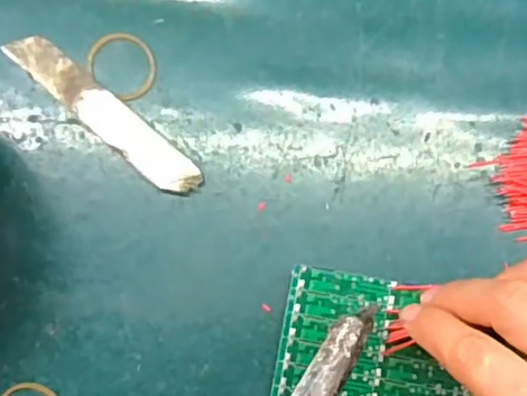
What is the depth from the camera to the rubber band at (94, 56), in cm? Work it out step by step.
Edges: (96, 41), (152, 87)
Real span parallel to the image plane ~ 3.3 cm
Apparent span = sqrt((152 - 96)**2 + (87 - 41)**2) = 72 px
Focal length ~ 640 px
Depth = focal length * real span / apparent span = 640 * 3.3 / 72 = 29.3 cm
